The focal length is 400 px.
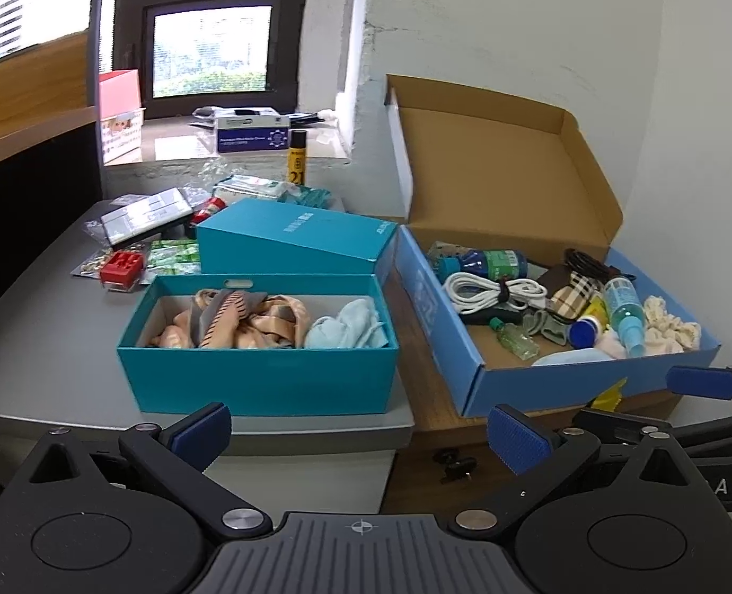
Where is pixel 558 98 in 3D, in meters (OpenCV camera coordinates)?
(0.339, -0.353, 0.581)

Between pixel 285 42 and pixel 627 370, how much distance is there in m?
1.426

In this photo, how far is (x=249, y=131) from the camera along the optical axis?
608 millimetres

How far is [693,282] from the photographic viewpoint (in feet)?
1.732

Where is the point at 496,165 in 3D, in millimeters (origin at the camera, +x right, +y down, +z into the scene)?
(191, -192, 539)

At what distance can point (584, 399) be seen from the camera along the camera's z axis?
29.8 cm

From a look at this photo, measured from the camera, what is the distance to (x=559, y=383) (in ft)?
0.908

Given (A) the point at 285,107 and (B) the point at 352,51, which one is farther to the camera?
(A) the point at 285,107

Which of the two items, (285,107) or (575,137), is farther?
(285,107)

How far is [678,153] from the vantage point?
53.5cm

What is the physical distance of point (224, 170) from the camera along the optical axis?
0.577 meters

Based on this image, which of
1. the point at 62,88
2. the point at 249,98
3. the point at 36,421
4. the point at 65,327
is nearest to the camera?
the point at 36,421

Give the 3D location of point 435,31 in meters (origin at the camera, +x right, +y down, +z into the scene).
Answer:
(0.109, -0.414, 0.513)

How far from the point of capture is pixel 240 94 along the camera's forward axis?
1.272 meters

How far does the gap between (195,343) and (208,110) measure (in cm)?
91.2

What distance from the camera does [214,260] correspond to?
33.9 cm

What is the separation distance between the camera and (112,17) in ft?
3.358

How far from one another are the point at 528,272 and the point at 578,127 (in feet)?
1.040

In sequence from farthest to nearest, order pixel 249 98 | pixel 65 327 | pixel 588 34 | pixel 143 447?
pixel 249 98
pixel 588 34
pixel 65 327
pixel 143 447

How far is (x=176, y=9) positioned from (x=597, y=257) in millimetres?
1534

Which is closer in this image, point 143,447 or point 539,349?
point 143,447

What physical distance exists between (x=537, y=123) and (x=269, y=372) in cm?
62.5

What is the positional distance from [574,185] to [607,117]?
0.698 ft
